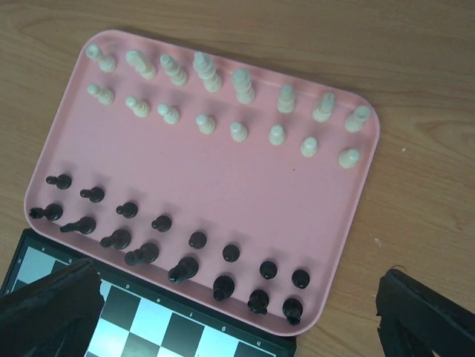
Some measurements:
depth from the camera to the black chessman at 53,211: 29cm
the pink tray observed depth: 27cm
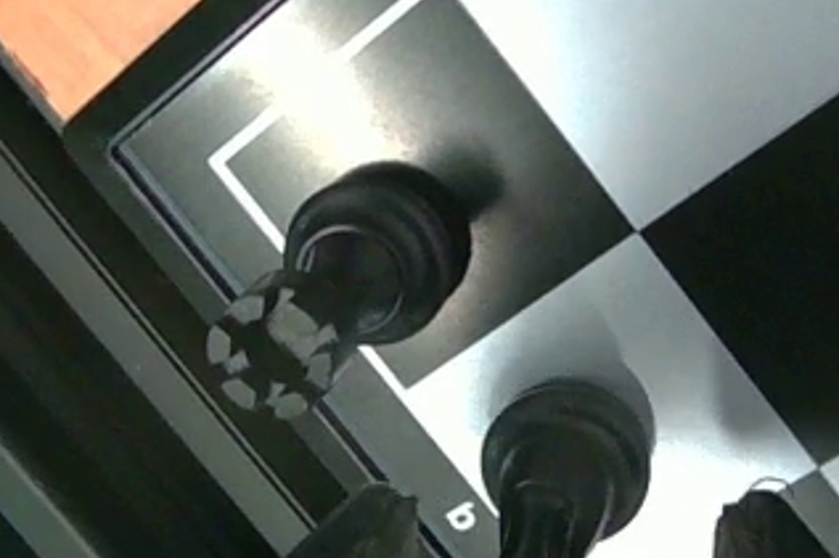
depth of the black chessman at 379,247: 10cm
